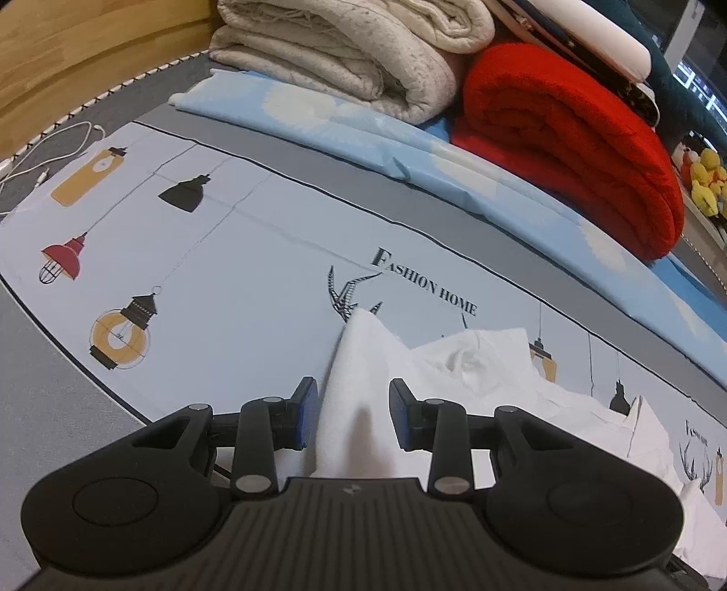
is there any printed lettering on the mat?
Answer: Yes, there is printed lettering near the middle of the mat.
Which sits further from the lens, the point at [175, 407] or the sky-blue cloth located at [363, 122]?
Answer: the sky-blue cloth located at [363, 122]
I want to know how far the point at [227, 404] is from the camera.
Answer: 24.1 centimetres
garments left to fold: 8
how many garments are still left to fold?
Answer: There are 8 garments left to fold.
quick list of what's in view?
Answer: white cloth, printed mat, folded blankets, light-blue cloth, white cable, yellow plush toys, black gripper
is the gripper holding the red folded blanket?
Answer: No, the red folded blanket is at the back, away from the gripper.
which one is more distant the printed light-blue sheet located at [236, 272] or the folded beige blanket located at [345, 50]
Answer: the folded beige blanket
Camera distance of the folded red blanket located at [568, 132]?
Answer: 43.7 centimetres
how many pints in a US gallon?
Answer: 8 pints
